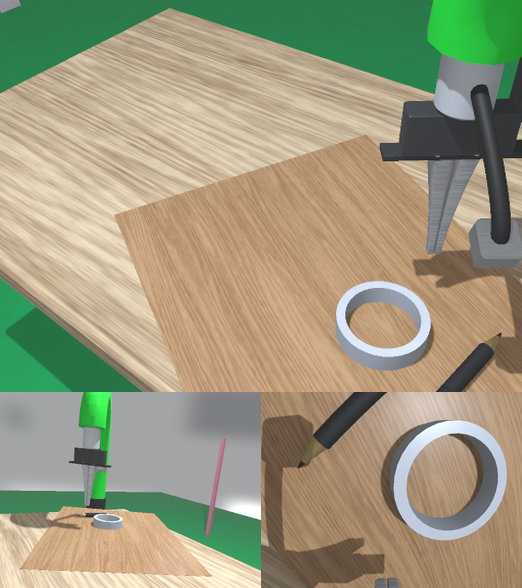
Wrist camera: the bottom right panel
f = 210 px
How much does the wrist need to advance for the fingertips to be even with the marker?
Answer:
Measured along the approach axis, the fingertips are short of the marker by 52 millimetres.
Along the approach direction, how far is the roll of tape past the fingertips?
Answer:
Along where the gripper points, the separation between its tips and the roll of tape is 55 millimetres.
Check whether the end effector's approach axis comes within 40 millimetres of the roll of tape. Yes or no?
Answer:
No
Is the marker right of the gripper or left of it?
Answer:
Relative to my fingers, the marker is on my left.
